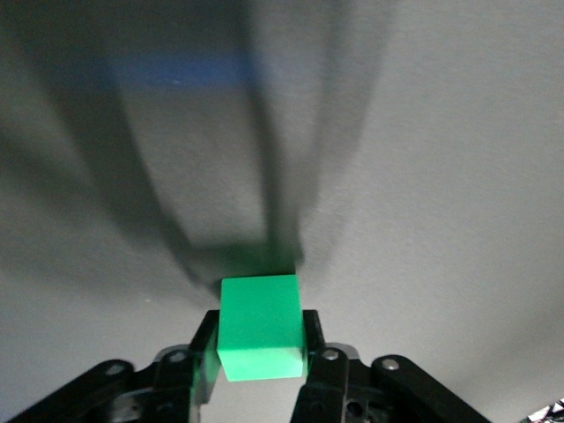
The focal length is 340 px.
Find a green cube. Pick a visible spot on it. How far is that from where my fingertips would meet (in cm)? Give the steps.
Where the fingertips would meet: pixel (263, 344), depth ≈ 16.4 cm
Green cube: pixel (261, 321), depth ≈ 14.0 cm
Forward = object depth − fingertip depth = 14.0 − 16.4 = -2.4 cm
Right of the fingertips ≈ 0.1 cm
Down from the fingertips ≈ -1.9 cm
Distance = √(forward² + right² + down²) = √((-2.4)² + 0.1² + (-1.9)²) = 3.1 cm
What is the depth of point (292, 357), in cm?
13.8
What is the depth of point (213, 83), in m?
0.091
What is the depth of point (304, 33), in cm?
8.3
